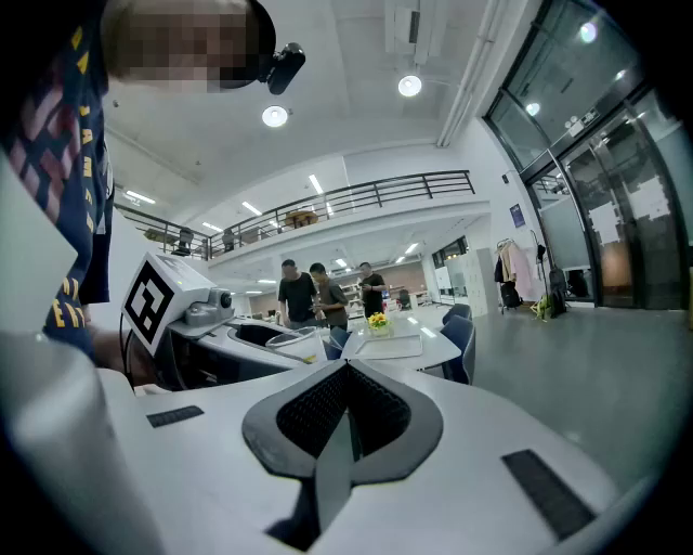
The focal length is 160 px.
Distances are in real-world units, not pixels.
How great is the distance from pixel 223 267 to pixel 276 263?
181.3 centimetres

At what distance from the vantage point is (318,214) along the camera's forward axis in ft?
13.201

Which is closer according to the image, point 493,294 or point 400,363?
point 400,363

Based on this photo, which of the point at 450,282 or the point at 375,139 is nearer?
the point at 375,139

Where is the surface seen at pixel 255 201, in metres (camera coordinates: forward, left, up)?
(5.681, 3.694, 3.109)

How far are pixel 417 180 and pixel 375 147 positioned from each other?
61.26 inches

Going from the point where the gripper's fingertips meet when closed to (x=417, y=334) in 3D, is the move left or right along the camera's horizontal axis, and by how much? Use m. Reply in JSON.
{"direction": "right", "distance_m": 0.467}

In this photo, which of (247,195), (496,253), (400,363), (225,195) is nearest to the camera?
(400,363)

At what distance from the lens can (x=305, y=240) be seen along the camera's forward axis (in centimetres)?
359.2

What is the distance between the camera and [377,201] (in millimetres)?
3681

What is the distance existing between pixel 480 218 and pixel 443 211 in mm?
1418

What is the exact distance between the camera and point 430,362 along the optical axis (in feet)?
2.069

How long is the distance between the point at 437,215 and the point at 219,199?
647.0 centimetres

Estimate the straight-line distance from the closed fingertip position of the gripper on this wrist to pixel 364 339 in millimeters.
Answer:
1253

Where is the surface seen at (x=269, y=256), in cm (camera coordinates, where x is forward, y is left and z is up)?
(368.8, 187.9, 53.6)

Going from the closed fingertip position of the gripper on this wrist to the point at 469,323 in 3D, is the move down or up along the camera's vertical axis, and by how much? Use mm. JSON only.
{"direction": "down", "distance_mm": 202}

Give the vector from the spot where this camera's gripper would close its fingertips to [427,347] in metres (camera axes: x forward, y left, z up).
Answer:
(0.708, -0.449, -0.327)

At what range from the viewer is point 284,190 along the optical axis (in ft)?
18.257

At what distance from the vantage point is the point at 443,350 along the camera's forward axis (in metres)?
0.712

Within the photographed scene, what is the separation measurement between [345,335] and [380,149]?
4.976m

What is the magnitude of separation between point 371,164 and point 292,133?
89.19 inches

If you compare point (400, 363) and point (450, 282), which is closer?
point (400, 363)

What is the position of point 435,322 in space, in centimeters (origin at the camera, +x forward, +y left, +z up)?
(449.8, -267.0, -132.2)

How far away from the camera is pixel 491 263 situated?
3481 mm

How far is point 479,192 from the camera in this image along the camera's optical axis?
10.866 ft

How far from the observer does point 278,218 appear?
4024 millimetres

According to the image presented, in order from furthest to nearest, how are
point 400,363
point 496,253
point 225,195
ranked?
point 225,195
point 496,253
point 400,363
